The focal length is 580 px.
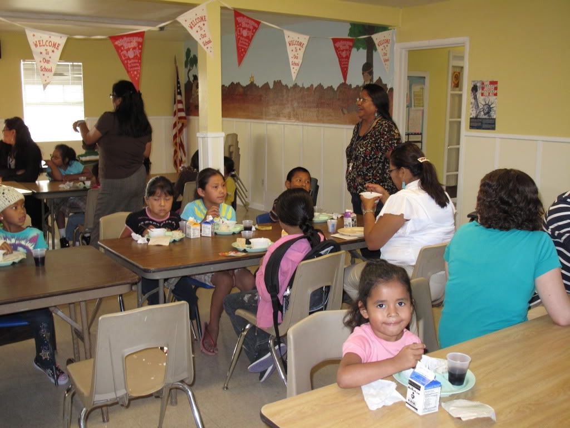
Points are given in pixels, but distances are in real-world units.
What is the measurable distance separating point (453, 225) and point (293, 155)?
4.91 m

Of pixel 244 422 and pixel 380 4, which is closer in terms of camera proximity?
pixel 244 422

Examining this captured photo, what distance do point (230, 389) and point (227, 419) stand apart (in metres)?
0.33

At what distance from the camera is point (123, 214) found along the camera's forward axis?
400cm

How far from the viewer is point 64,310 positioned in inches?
171

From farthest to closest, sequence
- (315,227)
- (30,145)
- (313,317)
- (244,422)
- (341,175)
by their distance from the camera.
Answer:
(341,175), (30,145), (315,227), (244,422), (313,317)

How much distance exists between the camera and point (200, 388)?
3240 millimetres

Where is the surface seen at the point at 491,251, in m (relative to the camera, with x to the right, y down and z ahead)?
(0.77, 0.14, 2.18)

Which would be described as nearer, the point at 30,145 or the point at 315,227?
the point at 315,227

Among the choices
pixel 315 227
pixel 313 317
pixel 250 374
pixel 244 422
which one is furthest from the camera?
pixel 315 227

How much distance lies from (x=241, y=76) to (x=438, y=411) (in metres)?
8.03

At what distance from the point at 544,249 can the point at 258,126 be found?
7.00 metres

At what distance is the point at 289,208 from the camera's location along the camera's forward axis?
298cm

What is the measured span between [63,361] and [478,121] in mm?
4412

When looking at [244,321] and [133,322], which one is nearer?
[133,322]

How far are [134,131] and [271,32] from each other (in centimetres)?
399

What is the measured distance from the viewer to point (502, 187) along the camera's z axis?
217 cm

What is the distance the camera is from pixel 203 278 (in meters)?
3.74

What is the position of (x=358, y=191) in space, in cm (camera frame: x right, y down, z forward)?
(62, -19, 494)

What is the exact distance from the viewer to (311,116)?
7.80m

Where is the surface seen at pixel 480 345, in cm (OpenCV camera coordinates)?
(66, 44, 195)

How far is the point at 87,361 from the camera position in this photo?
8.23 ft

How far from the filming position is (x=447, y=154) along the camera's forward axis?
8.31 metres
